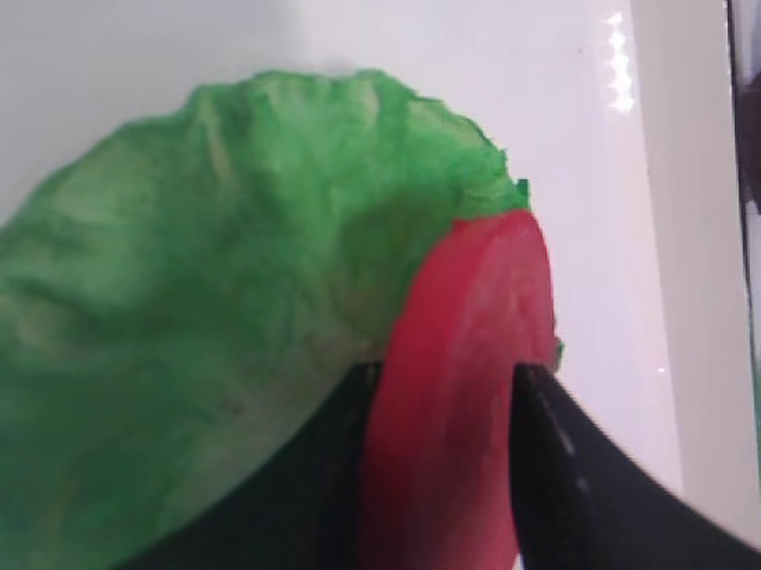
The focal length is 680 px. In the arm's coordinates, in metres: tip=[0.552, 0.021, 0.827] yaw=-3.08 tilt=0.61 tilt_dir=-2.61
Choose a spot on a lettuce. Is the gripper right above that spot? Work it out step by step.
Lettuce: pixel (199, 274)
Going straight down, the gripper lands at: (452, 390)
Offset right in the image ≈ -0.039 m
Offset up in the image ≈ 0.022 m
Image right, in the arm's axes = (cos(yaw), sin(yaw)) = (cos(-3.08), sin(-3.08)) = (-0.998, -0.062)
Image up, in the arm's axes = (-sin(yaw), cos(yaw)) = (0.062, -0.998)
Move = offset right * image right + offset up * image up = -0.039 * (-0.998, -0.062) + 0.022 * (0.062, -0.998) = (0.040, -0.020) m
Goal = tip + move = (0.552, 0.021) + (0.040, -0.020) = (0.592, 0.001) m
Length of the move = sqrt(0.040^2 + (-0.020)^2) = 0.045 m
Lined up (within 0.02 m)? 0.045 >= 0.02, so no
